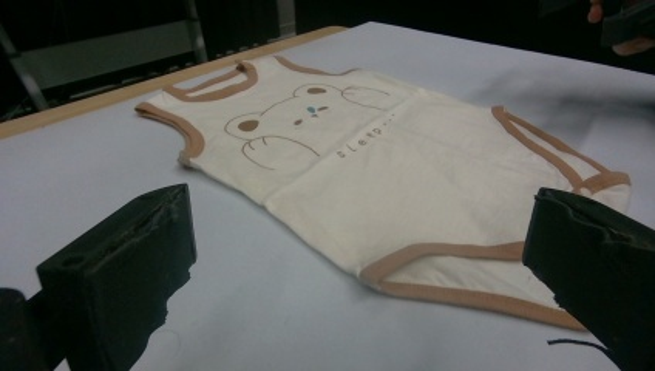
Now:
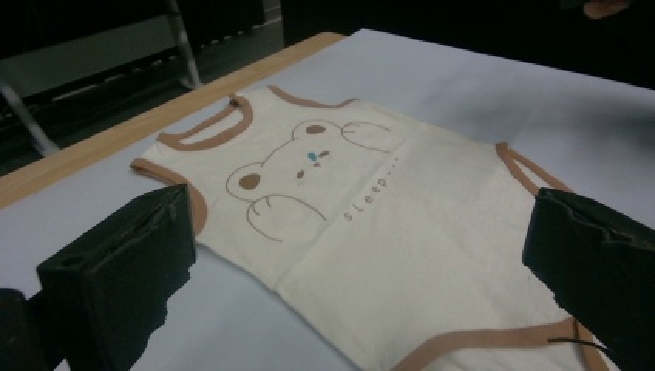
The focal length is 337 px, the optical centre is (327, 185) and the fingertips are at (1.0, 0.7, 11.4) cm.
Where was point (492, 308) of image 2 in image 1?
[477, 228]
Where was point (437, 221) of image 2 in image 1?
[429, 161]
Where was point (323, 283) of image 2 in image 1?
[311, 201]
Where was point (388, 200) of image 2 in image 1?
[382, 144]
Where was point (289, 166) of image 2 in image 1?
[288, 115]
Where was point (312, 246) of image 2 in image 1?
[303, 174]
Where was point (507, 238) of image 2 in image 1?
[497, 176]
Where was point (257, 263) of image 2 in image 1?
[247, 183]
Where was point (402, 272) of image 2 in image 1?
[390, 197]
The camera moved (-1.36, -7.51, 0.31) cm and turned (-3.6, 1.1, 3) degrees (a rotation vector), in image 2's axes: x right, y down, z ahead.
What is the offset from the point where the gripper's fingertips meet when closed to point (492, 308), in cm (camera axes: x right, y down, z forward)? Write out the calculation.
Match in image 1: (477, 228)
Lens distortion: small
With the camera's turn undone = (477, 228) rotated by (3.6, -1.1, -3) degrees = (470, 199)
Shift in y = 199 − 308 = -109 px
Pixels from centre = 199 − 185 = 14 px
Depth = (focal length × move down − pixels from centre × move ahead) ÷ shift = (337 × (-7.51) − 14 × 0.31) ÷ (-109) = (-2530.87 − 4.34) ÷ (-109) = -2535.21 ÷ (-109) = 23.3 cm
Right of the camera = (x − centre x) × depth ÷ focal length = (492 − 327) × 23.3 ÷ 337 = 11.4 cm
Down from the camera = (y − centre y) × depth ÷ focal length = (308 − 185) × 23.3 ÷ 337 = 8.5 cm
From the fingertips = (right, down, depth) − fingertips = (11.4, 8.5, 23.3) − (1.0, 0.7, 11.4) = (10.4, 7.8, 11.9) cm
Would the fingertips close on that exact spot? no
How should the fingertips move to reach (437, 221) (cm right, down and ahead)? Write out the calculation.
Match in image 1: (429, 161)
Lens distortion: small
With the camera's turn undone = (429, 161) rotated by (3.6, -1.1, -3) degrees = (421, 135)
Shift in y = 135 − 221 = -86 px
Pixels from centre = 135 − 185 = -50 px
Depth = (focal length × move down − pixels from centre × move ahead) ÷ shift = (337 × (-7.51) − (-50) × 0.31) ÷ (-86) = (-2530.87 − (-15.5)) ÷ (-86) = -2515.37 ÷ (-86) = 29.2 cm
Right of the camera = (x − centre x) × depth ÷ focal length = (437 − 327) × 29.2 ÷ 337 = 9.5 cm
Down from the camera = (y − centre y) × depth ÷ focal length = (221 − 185) × 29.2 ÷ 337 = 3.1 cm
From the fingertips = (right, down, depth) − fingertips = (9.5, 3.1, 29.2) − (1.0, 0.7, 11.4) = (8.5, 2.4, 17.8) cm
Would the fingertips close on that exact spot? no
